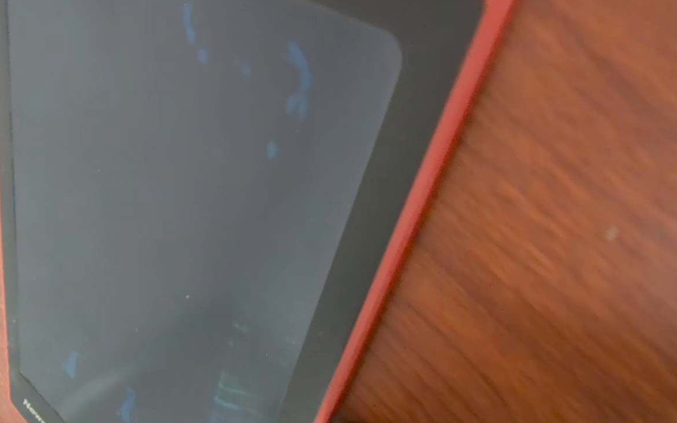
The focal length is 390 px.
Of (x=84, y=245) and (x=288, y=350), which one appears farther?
(x=84, y=245)

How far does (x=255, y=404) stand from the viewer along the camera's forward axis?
10.0 centimetres

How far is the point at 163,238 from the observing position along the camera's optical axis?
106 mm

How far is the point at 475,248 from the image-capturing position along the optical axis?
0.223ft

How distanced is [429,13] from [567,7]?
0.064 feet

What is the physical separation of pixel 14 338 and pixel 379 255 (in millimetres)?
181

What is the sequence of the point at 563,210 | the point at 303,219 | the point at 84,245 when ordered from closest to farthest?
the point at 563,210 → the point at 303,219 → the point at 84,245

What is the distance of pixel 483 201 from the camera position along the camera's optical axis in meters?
0.066

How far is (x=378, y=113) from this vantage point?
2.73 inches

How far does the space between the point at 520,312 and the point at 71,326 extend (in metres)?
0.151

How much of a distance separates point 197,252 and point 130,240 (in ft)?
0.091

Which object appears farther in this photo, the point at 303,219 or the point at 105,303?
the point at 105,303

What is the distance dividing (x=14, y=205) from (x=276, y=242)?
0.119 m

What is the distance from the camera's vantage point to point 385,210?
0.072 metres

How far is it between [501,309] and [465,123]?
0.031 metres

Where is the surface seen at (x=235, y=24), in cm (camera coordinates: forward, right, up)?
(8.1, -2.1, 3.5)

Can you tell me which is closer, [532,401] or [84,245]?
[532,401]

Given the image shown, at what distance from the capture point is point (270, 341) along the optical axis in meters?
0.093

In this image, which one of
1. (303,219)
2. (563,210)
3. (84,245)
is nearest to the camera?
(563,210)

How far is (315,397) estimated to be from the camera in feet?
0.294

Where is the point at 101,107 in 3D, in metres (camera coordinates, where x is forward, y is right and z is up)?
(0.109, -0.064, 0.026)

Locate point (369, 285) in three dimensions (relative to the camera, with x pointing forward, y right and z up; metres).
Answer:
(0.077, 0.006, -0.014)

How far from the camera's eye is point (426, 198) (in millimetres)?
69
